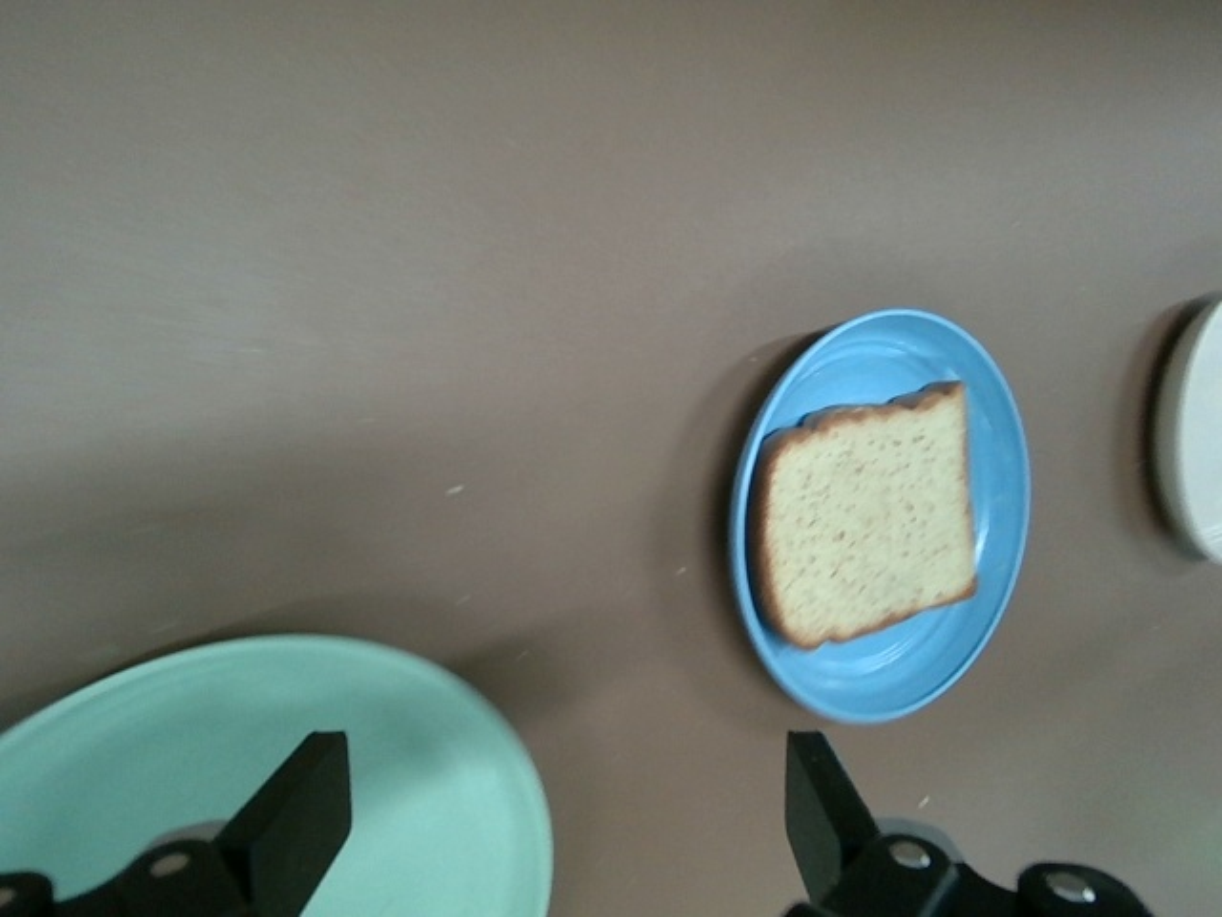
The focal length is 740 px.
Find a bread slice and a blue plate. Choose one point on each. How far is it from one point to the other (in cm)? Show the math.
Bread slice: at (863, 539), depth ≈ 35.0 cm
Blue plate: at (881, 677), depth ≈ 37.2 cm
Gap in the image plane ≈ 7.4 cm
Depth gap = 37.2 − 35.0 = 2.2 cm
Distance = √(gap in the image plane² + depth gap²) = √(7.4² + 2.2²) = 7.7 cm
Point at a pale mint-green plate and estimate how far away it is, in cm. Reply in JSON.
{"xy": [163, 746], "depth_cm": 22.9}
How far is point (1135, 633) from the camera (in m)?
0.517
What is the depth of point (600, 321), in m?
0.304
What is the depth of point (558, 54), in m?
0.287
